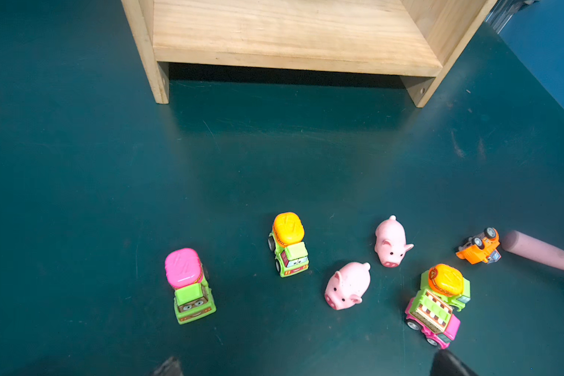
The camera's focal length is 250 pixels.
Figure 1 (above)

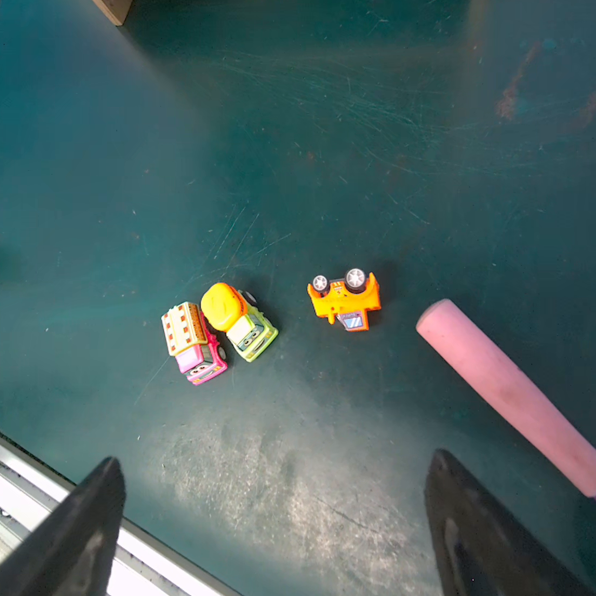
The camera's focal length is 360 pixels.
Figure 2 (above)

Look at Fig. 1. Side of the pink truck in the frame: right.
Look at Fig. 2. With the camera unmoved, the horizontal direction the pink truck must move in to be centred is right.
